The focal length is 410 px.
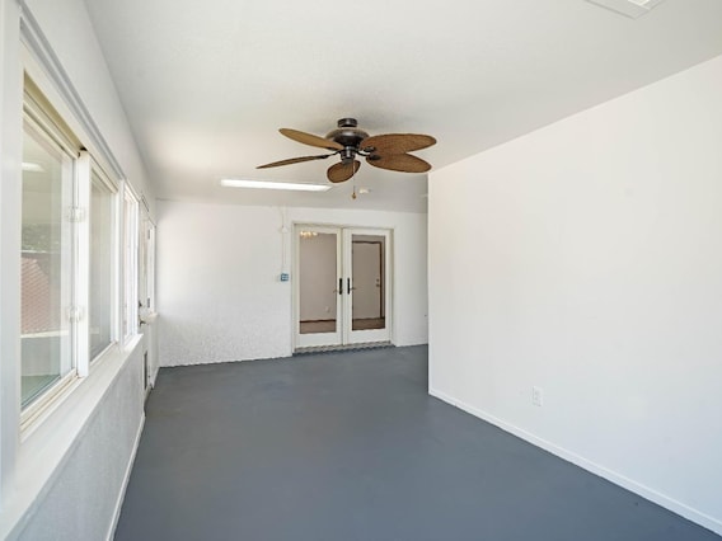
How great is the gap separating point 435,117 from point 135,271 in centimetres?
272

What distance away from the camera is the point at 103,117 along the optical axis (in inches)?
76.3

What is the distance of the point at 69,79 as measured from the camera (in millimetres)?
1356

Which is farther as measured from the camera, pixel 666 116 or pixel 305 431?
pixel 305 431

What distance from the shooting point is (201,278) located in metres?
5.90

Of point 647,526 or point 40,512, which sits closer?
point 40,512

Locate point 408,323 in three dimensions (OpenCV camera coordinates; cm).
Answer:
(82, 91, 716)

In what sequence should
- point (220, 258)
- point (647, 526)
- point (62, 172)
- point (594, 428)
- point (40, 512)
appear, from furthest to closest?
1. point (220, 258)
2. point (594, 428)
3. point (647, 526)
4. point (62, 172)
5. point (40, 512)

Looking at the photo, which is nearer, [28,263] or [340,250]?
[28,263]

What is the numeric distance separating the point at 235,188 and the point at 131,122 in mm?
2192

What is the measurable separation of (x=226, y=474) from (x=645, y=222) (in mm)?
3013

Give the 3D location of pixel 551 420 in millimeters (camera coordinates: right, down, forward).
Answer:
(1372, 1089, 3011)

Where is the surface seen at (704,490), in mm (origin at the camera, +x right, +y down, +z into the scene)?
(1767, 1134, 2157)

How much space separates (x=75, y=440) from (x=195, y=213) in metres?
4.96

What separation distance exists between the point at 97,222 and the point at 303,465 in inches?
78.6

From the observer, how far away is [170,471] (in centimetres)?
270

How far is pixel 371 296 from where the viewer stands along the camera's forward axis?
7181 mm

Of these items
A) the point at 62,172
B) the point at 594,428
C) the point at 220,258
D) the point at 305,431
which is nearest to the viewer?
the point at 62,172

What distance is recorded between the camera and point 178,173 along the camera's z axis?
424 cm

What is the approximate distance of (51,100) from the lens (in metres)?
1.29

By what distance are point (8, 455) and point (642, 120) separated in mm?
3180

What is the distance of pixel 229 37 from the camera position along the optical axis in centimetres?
185

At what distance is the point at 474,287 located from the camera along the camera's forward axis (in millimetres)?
3778
